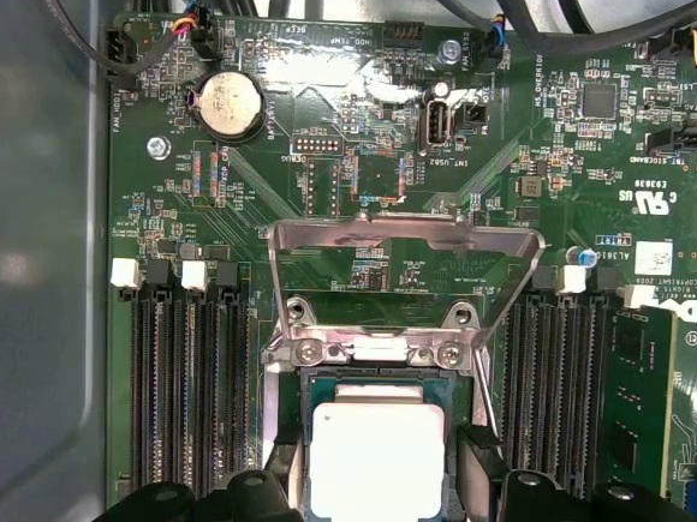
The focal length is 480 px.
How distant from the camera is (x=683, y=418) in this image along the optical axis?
167mm

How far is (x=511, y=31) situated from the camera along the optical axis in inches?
6.24

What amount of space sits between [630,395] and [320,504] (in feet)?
0.341

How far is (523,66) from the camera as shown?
160 mm

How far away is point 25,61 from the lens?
0.388 feet

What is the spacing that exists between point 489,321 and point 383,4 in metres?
0.120

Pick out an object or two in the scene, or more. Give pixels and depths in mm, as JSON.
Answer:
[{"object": "cpu", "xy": [376, 462], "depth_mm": 150}, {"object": "motherboard socket", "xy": [379, 354], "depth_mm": 156}]

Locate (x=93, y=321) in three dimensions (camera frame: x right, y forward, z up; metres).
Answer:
(-0.082, 0.154, -0.019)

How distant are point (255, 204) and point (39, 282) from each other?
6.6cm

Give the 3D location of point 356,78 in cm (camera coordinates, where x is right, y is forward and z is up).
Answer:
(0.3, 15.9, 6.1)

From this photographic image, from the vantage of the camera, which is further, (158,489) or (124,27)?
(124,27)

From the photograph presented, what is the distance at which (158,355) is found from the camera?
0.519 ft

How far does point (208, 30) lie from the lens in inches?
5.67

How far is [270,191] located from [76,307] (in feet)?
0.230

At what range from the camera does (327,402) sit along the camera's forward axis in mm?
155

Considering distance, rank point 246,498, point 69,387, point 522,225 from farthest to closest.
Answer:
point 522,225
point 69,387
point 246,498

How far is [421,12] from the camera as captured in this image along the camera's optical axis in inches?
6.72

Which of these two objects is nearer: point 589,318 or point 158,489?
point 158,489
